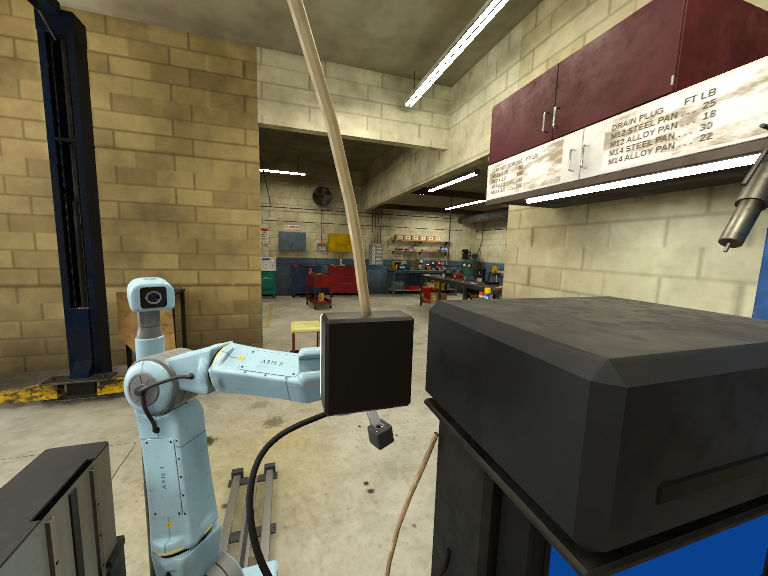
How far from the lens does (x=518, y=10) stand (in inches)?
126.11

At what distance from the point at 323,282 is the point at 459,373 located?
296.19 inches

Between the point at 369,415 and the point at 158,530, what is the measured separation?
464 mm

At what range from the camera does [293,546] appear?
5.270ft

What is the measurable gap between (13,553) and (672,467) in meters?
0.71

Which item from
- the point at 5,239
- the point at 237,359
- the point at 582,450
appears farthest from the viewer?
the point at 5,239

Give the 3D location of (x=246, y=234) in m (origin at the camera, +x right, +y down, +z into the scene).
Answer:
(-1.821, -0.709, 4.140)

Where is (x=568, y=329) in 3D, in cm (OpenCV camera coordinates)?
(18.2, 4.1, 30.9)

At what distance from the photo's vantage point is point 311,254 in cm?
991.9

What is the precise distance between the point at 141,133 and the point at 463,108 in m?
4.11

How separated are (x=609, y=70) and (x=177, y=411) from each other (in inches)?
94.04

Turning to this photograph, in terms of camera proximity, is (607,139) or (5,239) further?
(5,239)

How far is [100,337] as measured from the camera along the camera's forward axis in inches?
122.95

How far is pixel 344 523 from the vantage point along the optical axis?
1750 mm

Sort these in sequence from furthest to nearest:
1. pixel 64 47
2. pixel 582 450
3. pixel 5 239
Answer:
pixel 5 239, pixel 64 47, pixel 582 450

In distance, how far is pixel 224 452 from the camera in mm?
2318

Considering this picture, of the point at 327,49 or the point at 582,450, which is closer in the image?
the point at 582,450

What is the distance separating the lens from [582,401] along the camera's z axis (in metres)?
0.23

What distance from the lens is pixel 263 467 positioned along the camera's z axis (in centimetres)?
217.3

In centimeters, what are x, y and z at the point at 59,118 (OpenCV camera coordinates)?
(-305.6, -159.6, 294.3)

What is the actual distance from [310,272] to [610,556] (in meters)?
8.26

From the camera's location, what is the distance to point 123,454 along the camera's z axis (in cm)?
226.4

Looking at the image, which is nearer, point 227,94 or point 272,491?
point 272,491
